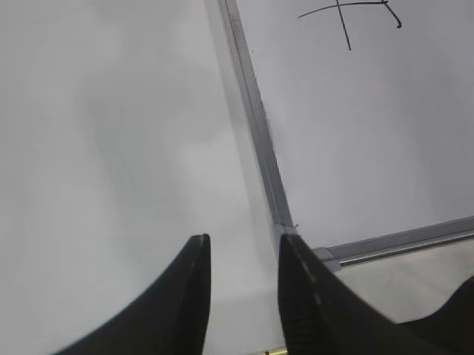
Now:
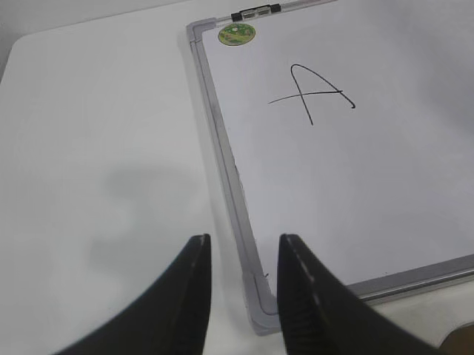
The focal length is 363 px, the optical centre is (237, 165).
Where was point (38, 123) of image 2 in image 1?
[31, 35]
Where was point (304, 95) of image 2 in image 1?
[341, 5]
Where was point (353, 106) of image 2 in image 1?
[399, 25]
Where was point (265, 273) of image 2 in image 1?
[294, 223]
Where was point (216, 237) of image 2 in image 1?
[244, 183]
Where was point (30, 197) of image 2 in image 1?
[44, 131]
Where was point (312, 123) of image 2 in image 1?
[349, 48]
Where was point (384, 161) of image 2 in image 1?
[425, 100]
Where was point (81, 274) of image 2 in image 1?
[113, 216]
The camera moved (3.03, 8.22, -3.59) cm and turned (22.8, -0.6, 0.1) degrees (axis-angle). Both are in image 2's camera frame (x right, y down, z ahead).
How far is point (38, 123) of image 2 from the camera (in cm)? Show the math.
In image 1: (31, 35)
Lens distortion: small
Corrected for the turn = (31, 35) rotated by (-22.8, 0.6, -0.1) degrees = (47, 185)
Disparity in y = 185 - 123 = 62 px
Pixels from centre = 185 - 165 = 20 px
Depth = (focal length * move down - pixels from centre * move ahead) / disparity = (363 * 8.22 - 20 * (-3.59)) / 62 = (2983.86 - (-71.8)) / 62 = 3055.66 / 62 = 49.3 cm
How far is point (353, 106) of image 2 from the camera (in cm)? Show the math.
In image 1: (399, 25)
Lens distortion: small
Corrected for the turn = (399, 25) rotated by (-22.8, 0.6, -0.1) degrees = (392, 175)
Disparity in y = 175 - 106 = 69 px
Pixels from centre = 175 - 165 = 10 px
Depth = (focal length * move down - pixels from centre * move ahead) / disparity = (363 * 8.22 - 10 * (-3.59)) / 69 = (2983.86 - (-35.9)) / 69 = 3019.76 / 69 = 43.8 cm
